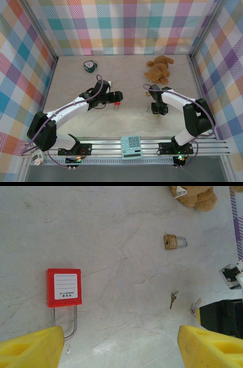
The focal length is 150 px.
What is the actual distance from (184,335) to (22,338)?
0.086m

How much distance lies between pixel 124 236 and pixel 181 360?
281mm

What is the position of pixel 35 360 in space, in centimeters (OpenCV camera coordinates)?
(-3.6, 3.6, 6.4)

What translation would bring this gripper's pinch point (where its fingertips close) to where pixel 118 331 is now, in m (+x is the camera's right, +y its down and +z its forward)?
(-0.002, 0.050, 0.142)

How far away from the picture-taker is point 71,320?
19.8 centimetres

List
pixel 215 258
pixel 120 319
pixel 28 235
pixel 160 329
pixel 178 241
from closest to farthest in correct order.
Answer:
pixel 28 235 → pixel 120 319 → pixel 160 329 → pixel 178 241 → pixel 215 258

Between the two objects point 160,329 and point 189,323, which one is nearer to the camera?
point 160,329

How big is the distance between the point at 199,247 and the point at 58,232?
339 mm

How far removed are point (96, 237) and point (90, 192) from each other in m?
0.069

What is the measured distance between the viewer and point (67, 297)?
0.177m

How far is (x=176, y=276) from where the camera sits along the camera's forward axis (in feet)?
1.054

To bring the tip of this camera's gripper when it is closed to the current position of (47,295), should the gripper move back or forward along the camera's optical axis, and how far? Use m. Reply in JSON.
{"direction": "forward", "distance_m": 0.079}

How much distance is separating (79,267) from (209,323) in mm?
245

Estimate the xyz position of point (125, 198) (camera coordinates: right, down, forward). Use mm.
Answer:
(10, -140, 261)

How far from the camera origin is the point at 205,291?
1.249 feet

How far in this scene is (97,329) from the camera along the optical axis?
21.6cm

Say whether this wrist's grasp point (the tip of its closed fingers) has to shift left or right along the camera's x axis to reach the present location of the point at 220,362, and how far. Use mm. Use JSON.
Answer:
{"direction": "right", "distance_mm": 38}

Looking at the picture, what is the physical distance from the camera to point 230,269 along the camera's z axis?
0.253 meters

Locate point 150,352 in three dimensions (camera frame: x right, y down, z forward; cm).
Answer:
(5.5, 13.6, 26.7)

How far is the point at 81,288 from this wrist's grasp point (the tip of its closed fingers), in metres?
0.128

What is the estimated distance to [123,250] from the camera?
250mm

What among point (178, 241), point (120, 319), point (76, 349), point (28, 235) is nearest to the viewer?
point (28, 235)

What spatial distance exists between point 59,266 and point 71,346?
10.7 cm

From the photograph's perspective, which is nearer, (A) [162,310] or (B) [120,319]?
(B) [120,319]

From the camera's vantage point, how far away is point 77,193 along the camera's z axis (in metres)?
0.214

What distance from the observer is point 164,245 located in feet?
1.006

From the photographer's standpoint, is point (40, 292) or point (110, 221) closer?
point (40, 292)
